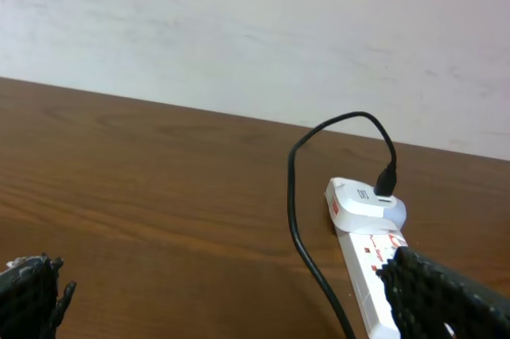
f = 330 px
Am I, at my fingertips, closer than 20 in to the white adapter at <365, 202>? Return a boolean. True
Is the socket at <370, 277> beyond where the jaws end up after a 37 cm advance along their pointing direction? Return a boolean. False
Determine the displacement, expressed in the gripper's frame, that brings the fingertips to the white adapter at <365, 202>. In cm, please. Right 15.0 cm, down 10.2 cm, forward 21.3 cm
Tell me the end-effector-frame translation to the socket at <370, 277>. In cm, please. Right 13.8 cm, down 14.2 cm, forward 15.3 cm
